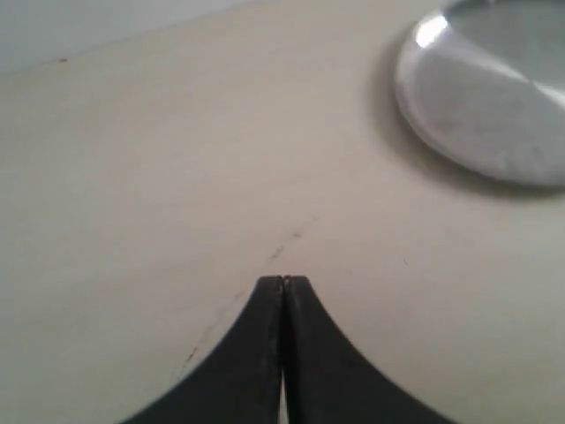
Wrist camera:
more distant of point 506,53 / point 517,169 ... point 506,53
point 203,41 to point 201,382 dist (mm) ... 530
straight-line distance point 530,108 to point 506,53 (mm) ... 71
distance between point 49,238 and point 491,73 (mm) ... 479
